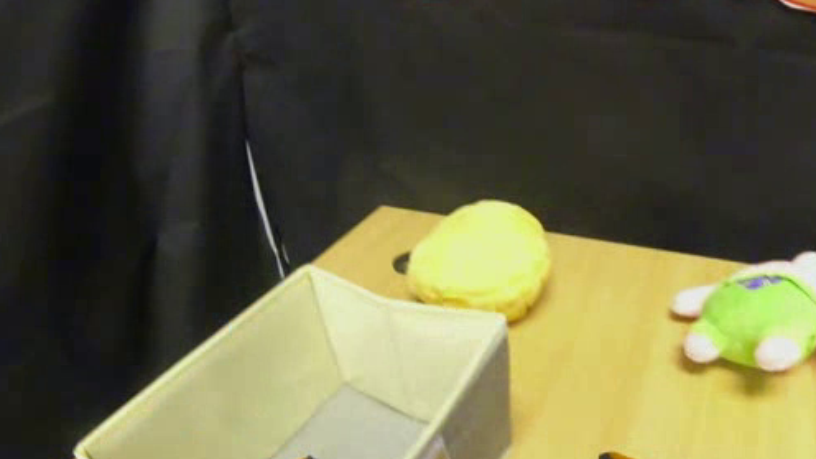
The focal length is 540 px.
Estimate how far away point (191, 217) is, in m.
0.908
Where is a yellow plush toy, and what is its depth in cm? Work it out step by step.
Position in the image: (477, 259)
Edge pixels: (418, 242), (550, 270)
Apparent size = √((550 − 418)² + (270 − 242)²) = 135 px
Actual size ≈ 14.8 cm
Depth = focal length × actual size ÷ apparent size = 540 × 14.8 ÷ 135 = 59.2 cm
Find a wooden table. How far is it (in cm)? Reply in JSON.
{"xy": [574, 433], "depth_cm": 45.6}
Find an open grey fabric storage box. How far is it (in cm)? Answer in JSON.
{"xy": [311, 403], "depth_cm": 46.5}
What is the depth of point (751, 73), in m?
0.600
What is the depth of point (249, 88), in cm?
95.5
